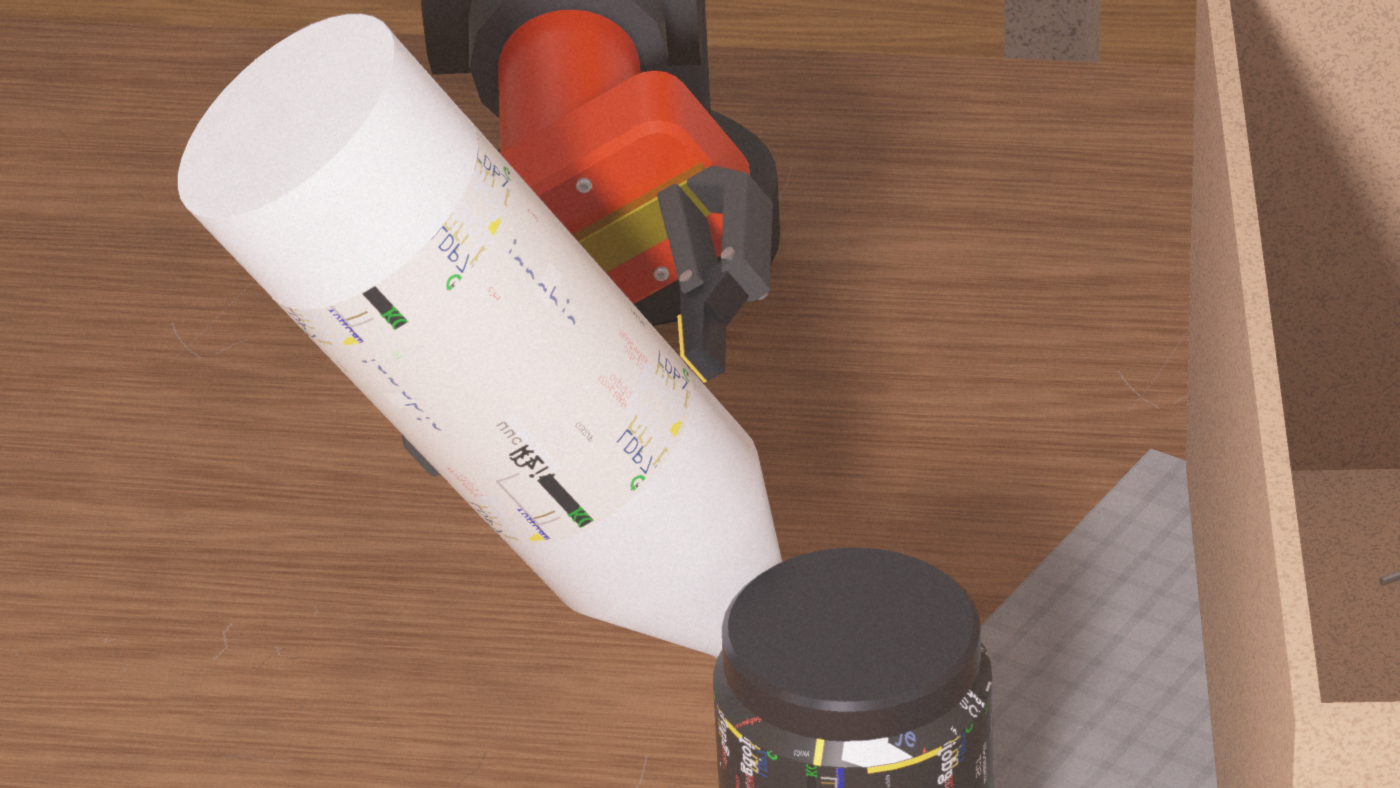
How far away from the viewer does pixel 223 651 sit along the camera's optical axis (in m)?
1.524

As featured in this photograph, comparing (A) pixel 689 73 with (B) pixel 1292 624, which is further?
(A) pixel 689 73

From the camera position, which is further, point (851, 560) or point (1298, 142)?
point (1298, 142)

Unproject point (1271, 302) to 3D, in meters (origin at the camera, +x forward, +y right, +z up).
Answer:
(1.532, 0.196, 0.031)

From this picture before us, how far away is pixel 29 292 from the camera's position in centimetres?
170.6

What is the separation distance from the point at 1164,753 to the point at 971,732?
0.579 feet

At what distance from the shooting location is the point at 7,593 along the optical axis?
155.5 cm

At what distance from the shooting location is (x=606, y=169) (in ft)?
4.570

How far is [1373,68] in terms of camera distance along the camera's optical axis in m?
1.476

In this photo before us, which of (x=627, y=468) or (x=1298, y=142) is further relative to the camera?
(x=1298, y=142)

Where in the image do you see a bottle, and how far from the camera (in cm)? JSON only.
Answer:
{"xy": [482, 330], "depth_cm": 126.7}

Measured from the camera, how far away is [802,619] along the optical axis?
51.45 inches

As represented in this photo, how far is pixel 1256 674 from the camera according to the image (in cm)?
126.2

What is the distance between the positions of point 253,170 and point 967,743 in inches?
10.44

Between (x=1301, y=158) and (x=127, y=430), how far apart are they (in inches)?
17.35

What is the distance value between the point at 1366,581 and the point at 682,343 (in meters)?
0.307

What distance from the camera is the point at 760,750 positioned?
1.293 meters

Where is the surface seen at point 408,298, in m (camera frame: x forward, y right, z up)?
(1.255, -0.082, 0.027)
